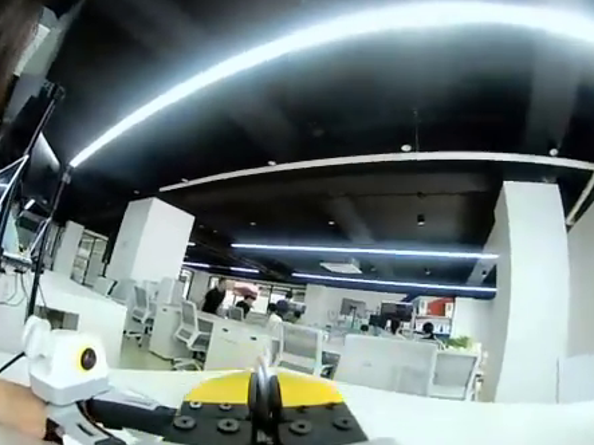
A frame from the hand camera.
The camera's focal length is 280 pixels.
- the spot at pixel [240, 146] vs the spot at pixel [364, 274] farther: spot at pixel [364, 274]
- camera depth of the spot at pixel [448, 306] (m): 4.6
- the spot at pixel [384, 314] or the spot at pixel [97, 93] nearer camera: spot at pixel [97, 93]
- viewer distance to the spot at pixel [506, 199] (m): 2.6
